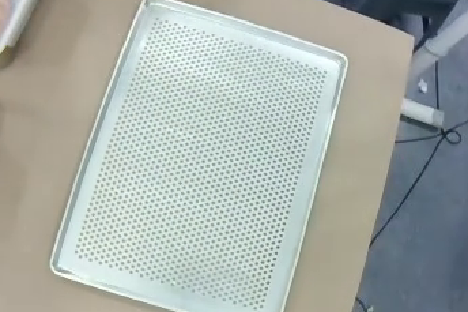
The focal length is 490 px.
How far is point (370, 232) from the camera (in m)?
0.668
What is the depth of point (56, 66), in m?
0.637
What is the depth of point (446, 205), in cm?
164.0
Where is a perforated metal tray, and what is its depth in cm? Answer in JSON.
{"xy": [187, 214], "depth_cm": 63.6}
